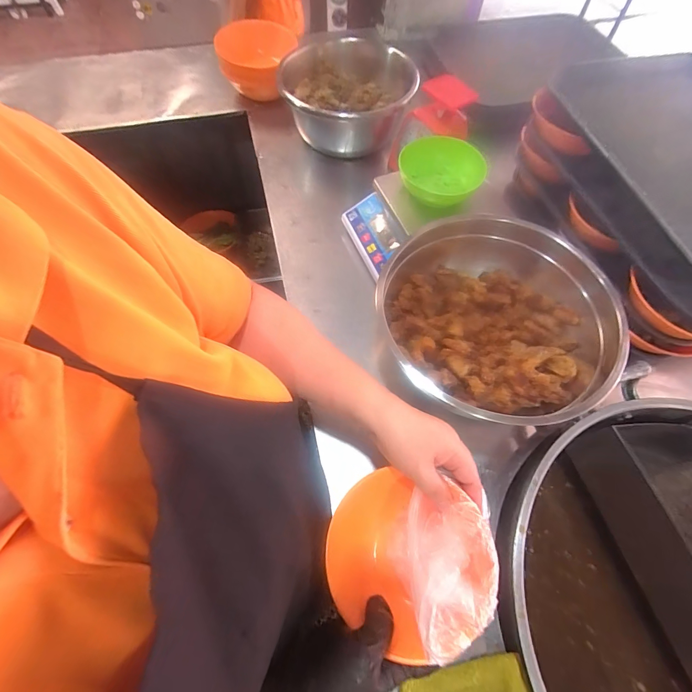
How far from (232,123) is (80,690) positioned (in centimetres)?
125.7

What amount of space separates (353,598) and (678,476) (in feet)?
1.630

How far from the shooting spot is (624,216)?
0.540m

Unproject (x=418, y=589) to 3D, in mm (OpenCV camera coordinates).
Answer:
(62, 206, 299)

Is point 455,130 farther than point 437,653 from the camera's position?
Yes

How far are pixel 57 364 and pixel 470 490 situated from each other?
0.339 m

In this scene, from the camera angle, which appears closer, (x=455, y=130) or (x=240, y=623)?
(x=240, y=623)

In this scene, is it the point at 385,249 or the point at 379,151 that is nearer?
the point at 385,249

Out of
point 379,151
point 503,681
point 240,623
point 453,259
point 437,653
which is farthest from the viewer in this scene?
point 379,151

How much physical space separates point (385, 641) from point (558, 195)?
27.48 inches

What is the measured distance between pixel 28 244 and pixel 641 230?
2.308 feet

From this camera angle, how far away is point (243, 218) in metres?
1.350

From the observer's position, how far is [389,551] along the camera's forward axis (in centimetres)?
36.2

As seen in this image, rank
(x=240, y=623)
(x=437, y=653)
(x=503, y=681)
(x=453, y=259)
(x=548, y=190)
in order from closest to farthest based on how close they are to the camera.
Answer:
(x=240, y=623), (x=437, y=653), (x=503, y=681), (x=453, y=259), (x=548, y=190)

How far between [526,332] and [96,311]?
0.502 metres

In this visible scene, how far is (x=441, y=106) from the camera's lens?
2.071 feet

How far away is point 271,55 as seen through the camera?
842 mm

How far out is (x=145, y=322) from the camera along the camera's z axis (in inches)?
7.83

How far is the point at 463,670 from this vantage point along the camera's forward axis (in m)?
0.377

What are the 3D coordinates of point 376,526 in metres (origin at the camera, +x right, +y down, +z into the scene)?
(0.032, 0.190, 0.369)

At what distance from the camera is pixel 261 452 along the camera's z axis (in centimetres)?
24.6

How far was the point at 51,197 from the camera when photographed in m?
0.176

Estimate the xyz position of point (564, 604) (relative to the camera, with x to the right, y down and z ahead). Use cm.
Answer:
(32.0, 37.8, 51.6)
